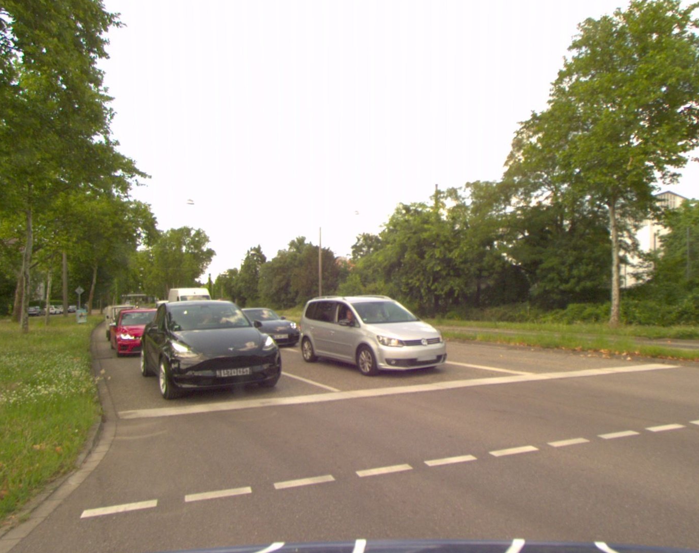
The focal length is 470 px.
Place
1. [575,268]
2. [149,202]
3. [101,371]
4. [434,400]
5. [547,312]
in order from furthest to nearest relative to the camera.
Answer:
[149,202] → [547,312] → [575,268] → [101,371] → [434,400]

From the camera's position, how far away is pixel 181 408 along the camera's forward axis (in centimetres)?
754

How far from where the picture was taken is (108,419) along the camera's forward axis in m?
6.90

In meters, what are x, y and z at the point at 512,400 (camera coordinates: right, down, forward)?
(2.62, 1.98, 7.26)

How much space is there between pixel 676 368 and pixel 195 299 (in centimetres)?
2600

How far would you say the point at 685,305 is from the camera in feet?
72.5

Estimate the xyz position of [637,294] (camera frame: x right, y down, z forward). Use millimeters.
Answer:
(17033, 1079, 27014)

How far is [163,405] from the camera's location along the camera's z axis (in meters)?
7.42

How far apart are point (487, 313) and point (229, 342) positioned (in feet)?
82.7

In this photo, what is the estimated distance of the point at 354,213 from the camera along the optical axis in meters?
35.3

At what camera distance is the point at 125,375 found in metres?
11.4

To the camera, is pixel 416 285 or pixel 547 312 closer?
pixel 547 312

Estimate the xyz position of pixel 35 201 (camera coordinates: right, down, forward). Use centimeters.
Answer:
(-1369, -321, 2107)

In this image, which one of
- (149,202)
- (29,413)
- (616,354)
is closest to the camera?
(29,413)

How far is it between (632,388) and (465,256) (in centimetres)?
2279

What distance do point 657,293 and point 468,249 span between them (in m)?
11.7

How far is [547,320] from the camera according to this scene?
26.3 m

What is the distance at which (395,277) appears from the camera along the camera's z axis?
1368 inches

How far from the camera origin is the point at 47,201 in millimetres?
20851

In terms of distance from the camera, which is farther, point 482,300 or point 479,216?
point 482,300

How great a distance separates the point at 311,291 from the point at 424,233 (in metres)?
35.6

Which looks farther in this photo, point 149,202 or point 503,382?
point 149,202

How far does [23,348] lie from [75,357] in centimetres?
366
